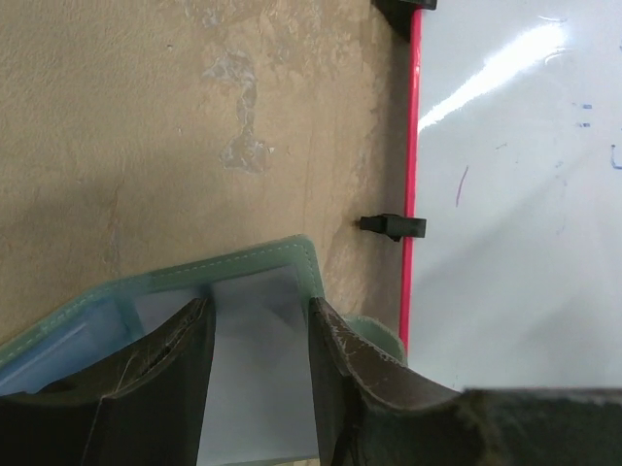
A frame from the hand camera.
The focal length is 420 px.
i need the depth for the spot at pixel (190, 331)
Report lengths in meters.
Around 0.104 meters.
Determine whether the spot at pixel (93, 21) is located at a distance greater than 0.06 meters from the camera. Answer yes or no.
Yes.
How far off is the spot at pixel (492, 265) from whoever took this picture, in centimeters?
The depth is 30.6 centimeters.
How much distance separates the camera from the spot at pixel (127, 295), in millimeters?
154 millimeters.
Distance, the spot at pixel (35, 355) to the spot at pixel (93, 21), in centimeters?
Estimated: 11.2 centimeters.
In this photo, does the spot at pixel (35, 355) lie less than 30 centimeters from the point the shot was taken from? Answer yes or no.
Yes.
